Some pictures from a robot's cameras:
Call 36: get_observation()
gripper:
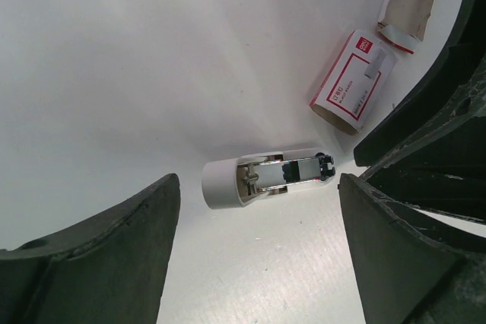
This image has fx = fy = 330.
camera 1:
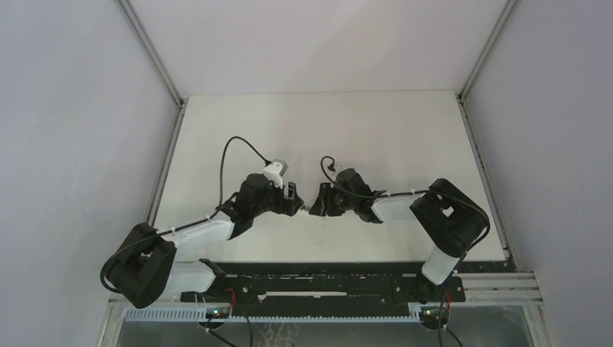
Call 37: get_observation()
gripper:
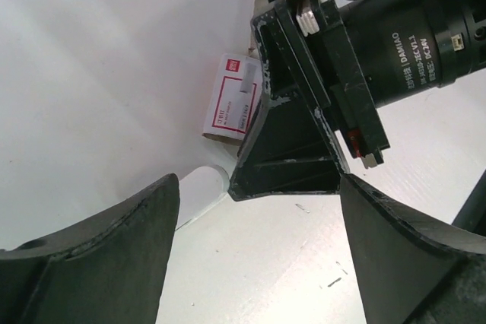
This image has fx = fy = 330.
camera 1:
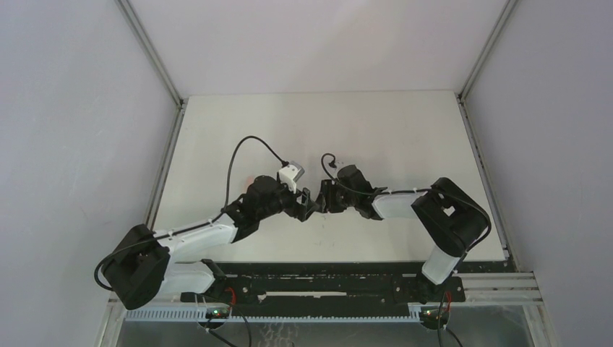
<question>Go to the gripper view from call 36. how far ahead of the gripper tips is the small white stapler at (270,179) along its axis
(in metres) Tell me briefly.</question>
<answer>Around 0.03 meters forward.</answer>
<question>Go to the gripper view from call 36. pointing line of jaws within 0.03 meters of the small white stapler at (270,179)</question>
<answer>No</answer>
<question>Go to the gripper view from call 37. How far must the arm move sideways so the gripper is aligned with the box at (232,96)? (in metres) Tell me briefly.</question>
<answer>Something like 0.02 meters left.</answer>
